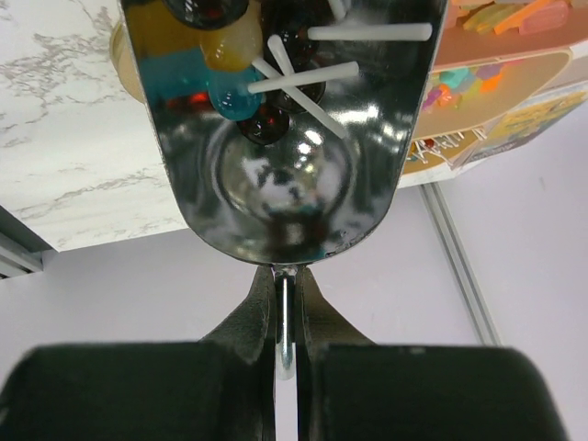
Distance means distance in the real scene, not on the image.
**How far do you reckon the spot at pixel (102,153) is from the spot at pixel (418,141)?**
0.310 meters

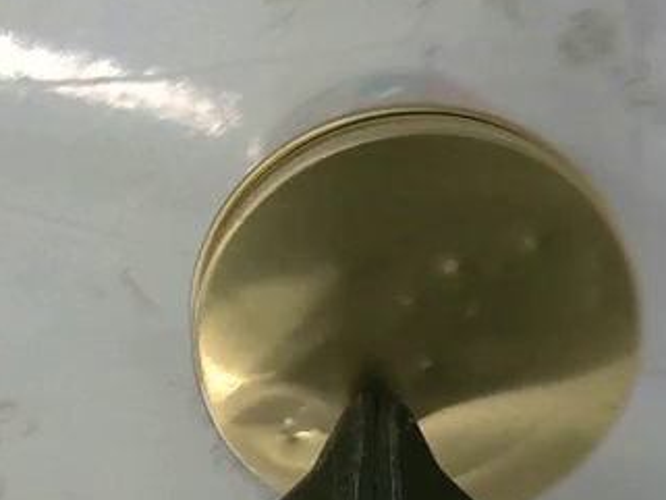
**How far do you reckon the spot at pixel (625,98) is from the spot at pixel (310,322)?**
0.107 meters

